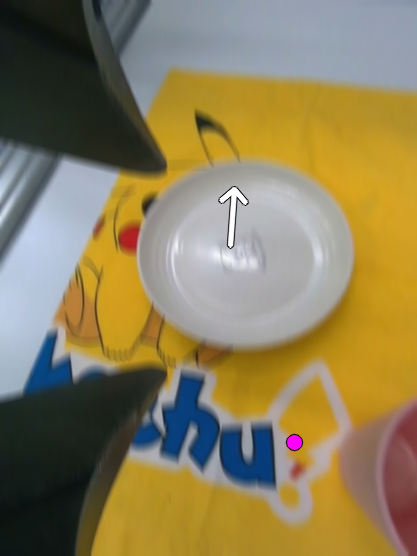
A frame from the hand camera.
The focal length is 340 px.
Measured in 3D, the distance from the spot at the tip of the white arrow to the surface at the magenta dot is 24.7cm.
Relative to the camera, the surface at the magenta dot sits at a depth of 26.4cm.
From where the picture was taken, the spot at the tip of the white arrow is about 36.4cm away.
